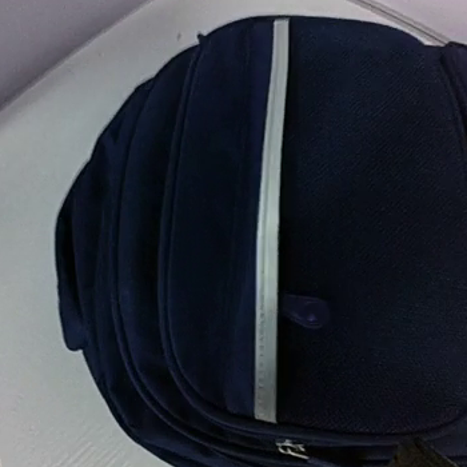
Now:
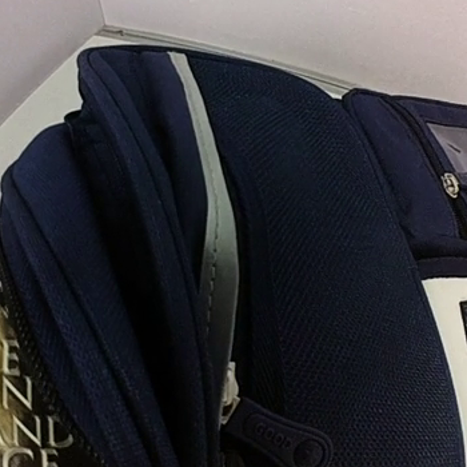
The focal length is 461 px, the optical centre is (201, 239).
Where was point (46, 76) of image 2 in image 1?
out of view
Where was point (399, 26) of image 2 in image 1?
out of view
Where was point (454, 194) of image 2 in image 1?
out of view
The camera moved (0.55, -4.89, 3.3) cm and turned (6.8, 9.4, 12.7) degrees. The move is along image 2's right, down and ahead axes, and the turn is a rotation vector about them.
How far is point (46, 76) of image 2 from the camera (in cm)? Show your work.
Same point in image 1: out of view, so can't triangulate
Depth: about 58.6 cm
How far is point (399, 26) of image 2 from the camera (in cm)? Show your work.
Same point in image 1: out of view, so can't triangulate
Depth: about 43.3 cm
